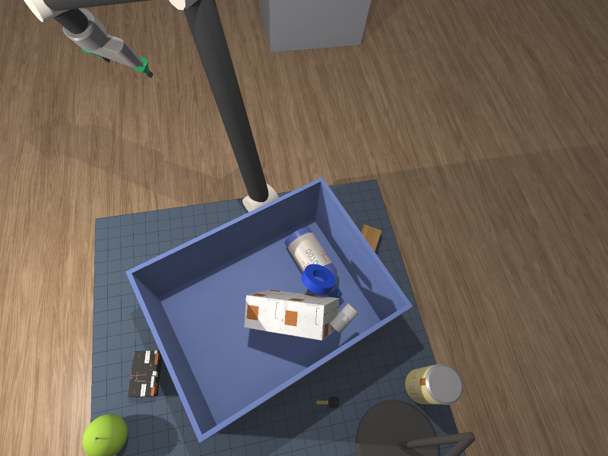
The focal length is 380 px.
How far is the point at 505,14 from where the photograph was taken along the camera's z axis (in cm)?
226.5

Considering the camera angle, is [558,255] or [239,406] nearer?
[239,406]

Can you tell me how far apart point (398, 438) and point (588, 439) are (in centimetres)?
109.0

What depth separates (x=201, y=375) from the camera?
740 millimetres

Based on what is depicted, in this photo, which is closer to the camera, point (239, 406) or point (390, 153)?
point (239, 406)

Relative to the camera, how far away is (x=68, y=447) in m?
1.21

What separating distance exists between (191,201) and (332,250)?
0.93 meters

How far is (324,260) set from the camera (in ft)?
2.60

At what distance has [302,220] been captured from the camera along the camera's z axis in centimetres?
87.7

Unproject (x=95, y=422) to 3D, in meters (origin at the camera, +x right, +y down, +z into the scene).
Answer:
(-0.360, 0.335, 0.650)

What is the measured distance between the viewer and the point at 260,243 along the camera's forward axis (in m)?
0.85

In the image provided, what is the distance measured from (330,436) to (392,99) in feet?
5.40

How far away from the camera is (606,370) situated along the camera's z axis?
1.43m

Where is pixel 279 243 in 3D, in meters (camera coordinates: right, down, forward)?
(-0.057, 0.036, 0.867)

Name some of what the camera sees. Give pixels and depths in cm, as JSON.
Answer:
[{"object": "can", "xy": [434, 384], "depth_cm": 65.0}, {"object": "bottle", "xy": [311, 254], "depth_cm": 79.1}, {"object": "battery", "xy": [343, 318], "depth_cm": 67.3}]

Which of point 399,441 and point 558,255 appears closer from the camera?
point 399,441

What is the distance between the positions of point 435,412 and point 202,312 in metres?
0.51

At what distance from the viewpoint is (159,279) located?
0.73 metres
